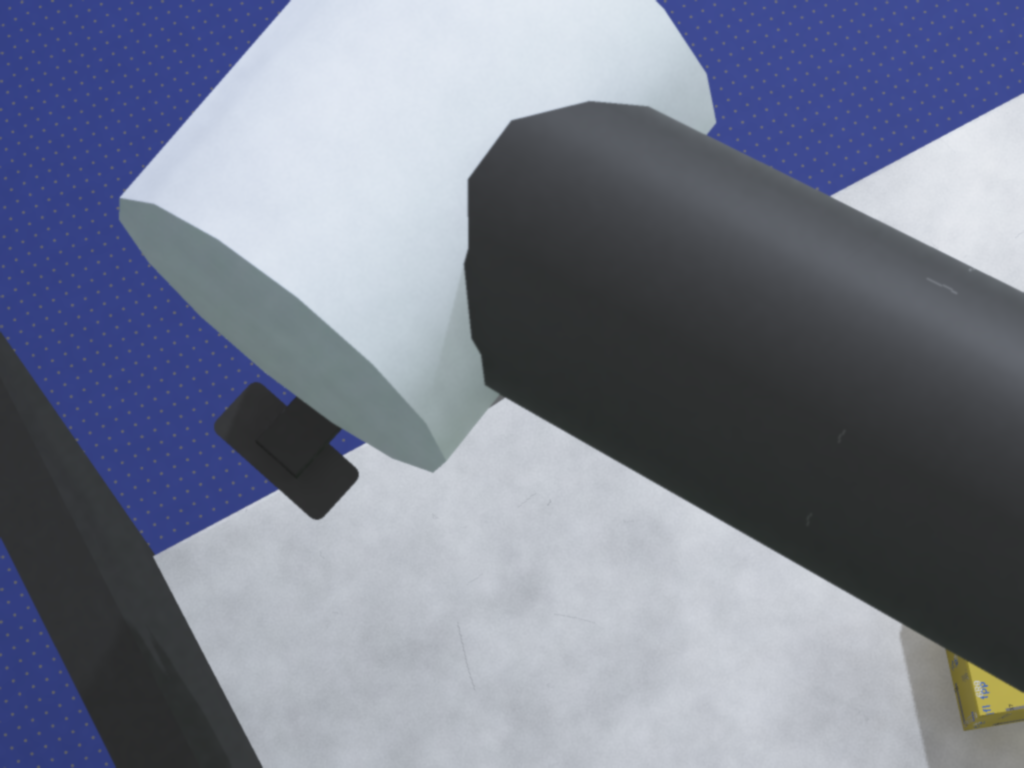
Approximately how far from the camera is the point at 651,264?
0.498 m

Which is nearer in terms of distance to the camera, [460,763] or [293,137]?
[293,137]

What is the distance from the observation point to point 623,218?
50.4 cm

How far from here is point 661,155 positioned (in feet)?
1.686

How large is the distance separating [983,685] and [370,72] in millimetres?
582

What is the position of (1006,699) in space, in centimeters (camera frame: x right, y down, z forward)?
(21.6, 13.8, 100.7)

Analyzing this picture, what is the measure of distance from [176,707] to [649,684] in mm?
424

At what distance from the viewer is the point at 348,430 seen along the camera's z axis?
59.0 centimetres

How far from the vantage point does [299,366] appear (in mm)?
563

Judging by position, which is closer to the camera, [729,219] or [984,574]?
[984,574]

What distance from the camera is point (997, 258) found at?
1.110 m

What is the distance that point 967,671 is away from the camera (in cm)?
101.3

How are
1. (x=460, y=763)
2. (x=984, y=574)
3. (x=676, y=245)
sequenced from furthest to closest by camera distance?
(x=460, y=763) > (x=676, y=245) > (x=984, y=574)

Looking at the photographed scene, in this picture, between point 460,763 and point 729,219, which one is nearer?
point 729,219

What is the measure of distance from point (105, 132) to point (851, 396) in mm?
1395

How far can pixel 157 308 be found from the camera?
1759mm

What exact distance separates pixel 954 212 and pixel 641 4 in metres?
0.614

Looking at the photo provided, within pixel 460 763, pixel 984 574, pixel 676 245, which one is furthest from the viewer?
pixel 460 763

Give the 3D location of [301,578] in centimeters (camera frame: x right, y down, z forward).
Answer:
(-9.7, 9.0, 106.6)

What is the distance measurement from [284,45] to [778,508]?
0.157m

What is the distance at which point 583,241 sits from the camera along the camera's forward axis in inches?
19.83

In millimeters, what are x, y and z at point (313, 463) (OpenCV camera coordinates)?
(-61, 24, 705)

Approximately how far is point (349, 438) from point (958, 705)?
76.3 centimetres
